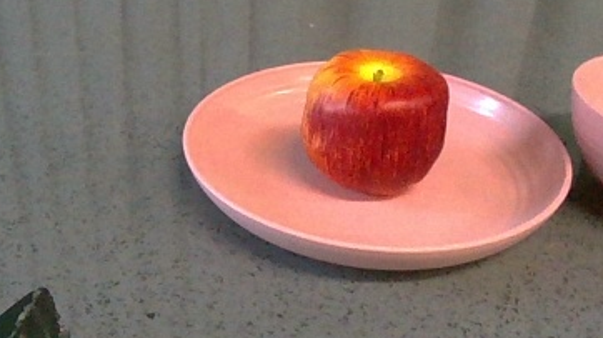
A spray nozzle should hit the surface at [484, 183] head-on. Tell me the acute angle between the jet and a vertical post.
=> ~6 deg
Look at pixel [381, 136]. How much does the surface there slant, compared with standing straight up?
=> ~6 deg
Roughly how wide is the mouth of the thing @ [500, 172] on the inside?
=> ~7.2in
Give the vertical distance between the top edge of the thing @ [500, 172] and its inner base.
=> ~1.0in
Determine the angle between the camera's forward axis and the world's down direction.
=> ~60 deg
